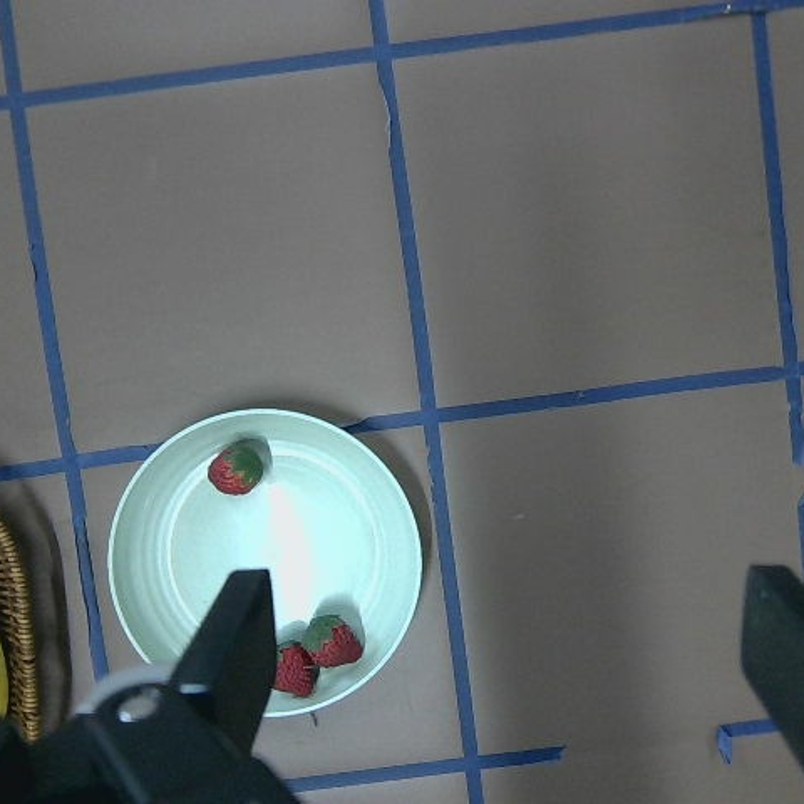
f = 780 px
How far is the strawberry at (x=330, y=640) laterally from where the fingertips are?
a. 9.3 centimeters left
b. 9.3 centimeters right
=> a
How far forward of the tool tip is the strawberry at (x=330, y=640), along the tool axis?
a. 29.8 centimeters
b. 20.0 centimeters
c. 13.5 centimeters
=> a
